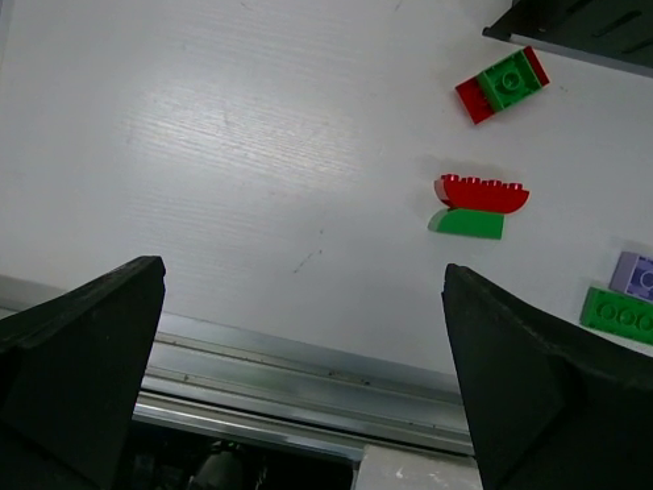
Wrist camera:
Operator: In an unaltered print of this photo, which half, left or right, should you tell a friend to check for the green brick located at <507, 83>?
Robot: right
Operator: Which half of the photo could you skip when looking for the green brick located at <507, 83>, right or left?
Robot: left
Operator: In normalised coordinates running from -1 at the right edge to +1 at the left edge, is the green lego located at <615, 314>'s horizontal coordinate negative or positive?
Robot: negative
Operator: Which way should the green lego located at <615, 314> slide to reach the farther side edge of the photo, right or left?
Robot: left
